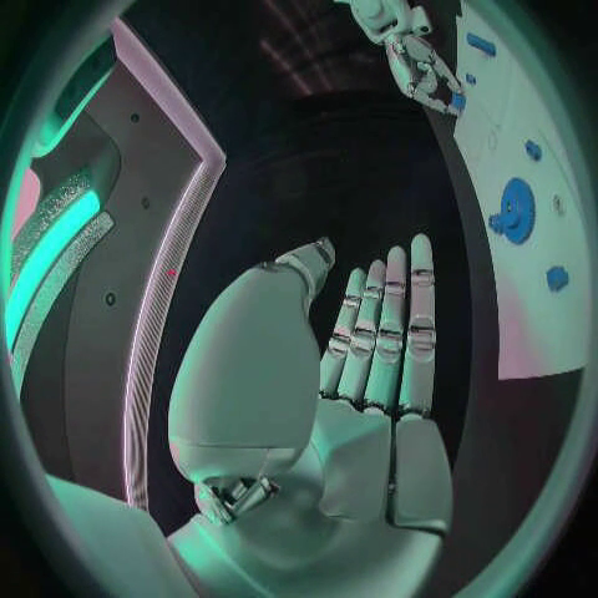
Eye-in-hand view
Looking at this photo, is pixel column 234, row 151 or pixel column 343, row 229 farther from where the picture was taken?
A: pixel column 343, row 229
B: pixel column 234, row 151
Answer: B: pixel column 234, row 151
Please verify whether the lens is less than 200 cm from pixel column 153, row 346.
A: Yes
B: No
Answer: A: Yes
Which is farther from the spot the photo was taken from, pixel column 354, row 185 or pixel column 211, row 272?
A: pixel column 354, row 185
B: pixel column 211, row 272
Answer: B: pixel column 211, row 272
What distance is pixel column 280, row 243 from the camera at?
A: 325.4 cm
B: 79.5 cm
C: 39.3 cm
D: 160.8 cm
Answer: B: 79.5 cm
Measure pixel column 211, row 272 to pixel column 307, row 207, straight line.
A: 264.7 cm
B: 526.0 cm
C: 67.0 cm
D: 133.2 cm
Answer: C: 67.0 cm
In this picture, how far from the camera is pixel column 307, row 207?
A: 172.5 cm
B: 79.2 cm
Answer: B: 79.2 cm
